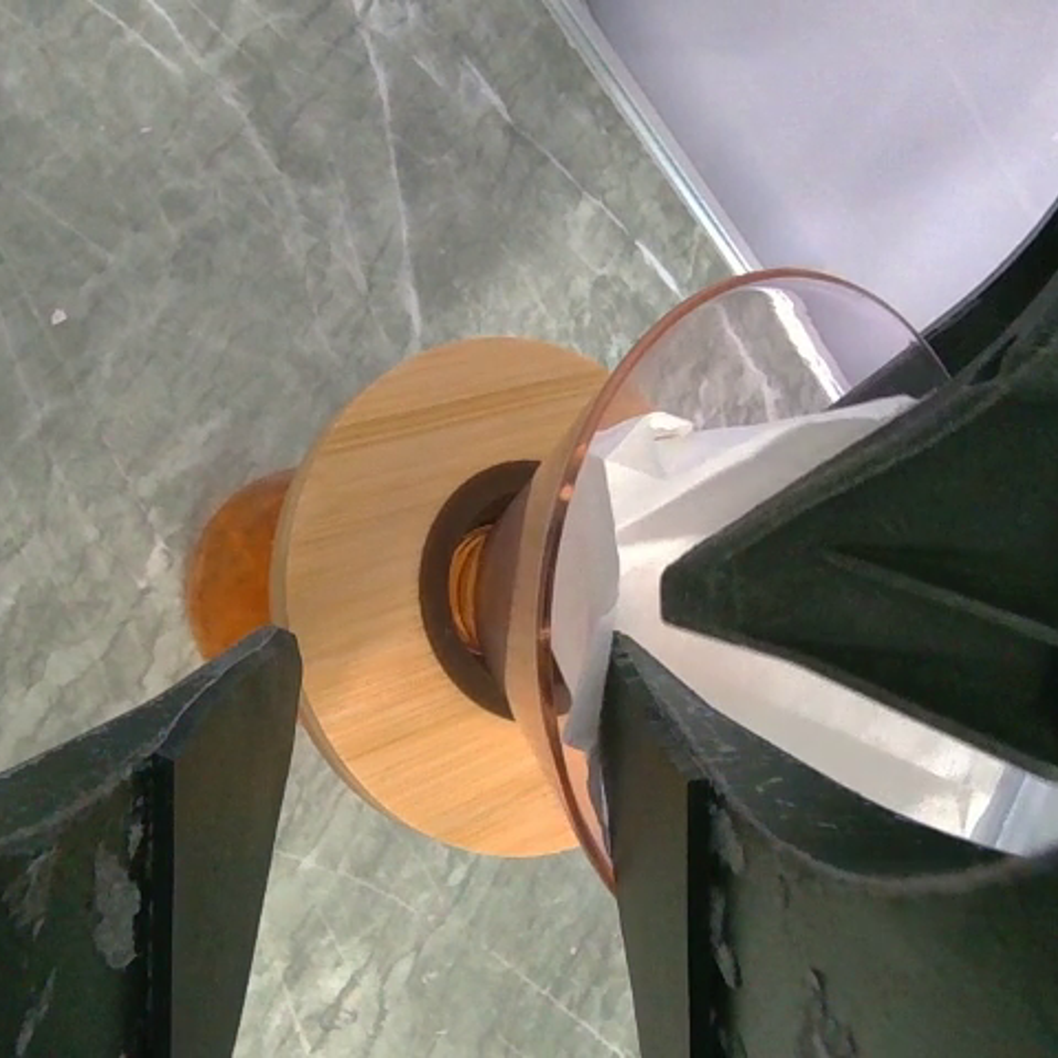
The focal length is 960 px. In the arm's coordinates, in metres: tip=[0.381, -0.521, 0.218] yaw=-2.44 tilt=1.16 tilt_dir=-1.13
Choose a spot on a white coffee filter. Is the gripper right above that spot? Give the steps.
White coffee filter: at (699, 497)
Where the gripper would land: (443, 646)
Offset right in the picture ~ 0.024 m
Offset up in the picture ~ 0.020 m
Picture right, in the arm's axes = (cos(yaw), sin(yaw)) = (cos(-2.44), sin(-2.44)) = (-0.764, -0.645)
Picture up, in the arm's axes = (-sin(yaw), cos(yaw)) = (0.645, -0.764)
Move = offset right * picture right + offset up * picture up = 0.024 * (-0.764, -0.645) + 0.020 * (0.645, -0.764) = (-0.005, -0.031) m
Goal = tip + move = (0.381, -0.521) + (-0.005, -0.031) = (0.376, -0.552) m
Length of the move = sqrt((-0.005)**2 + (-0.031)**2) = 0.031 m
Lined up (within 0.02 m)? 0.031 >= 0.02, so no
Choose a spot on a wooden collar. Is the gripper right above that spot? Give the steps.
Wooden collar: at (378, 532)
Where the gripper would land: (443, 646)
Offset right in the picture ~ 0.011 m, ignoring height (the point only appears left of the landing spot because of the viewpoint)
Offset up in the picture ~ 0.029 m
Picture right, in the arm's axes = (cos(yaw), sin(yaw)) = (cos(-2.44), sin(-2.44)) = (-0.764, -0.645)
Picture up, in the arm's axes = (-sin(yaw), cos(yaw)) = (0.645, -0.764)
Move = offset right * picture right + offset up * picture up = 0.011 * (-0.764, -0.645) + 0.029 * (0.645, -0.764) = (0.010, -0.029) m
Goal = tip + move = (0.381, -0.521) + (0.010, -0.029) = (0.391, -0.550) m
Length of the move = sqrt(0.010**2 + (-0.029)**2) = 0.031 m
Lined up (within 0.02 m)? 0.031 >= 0.02, so no
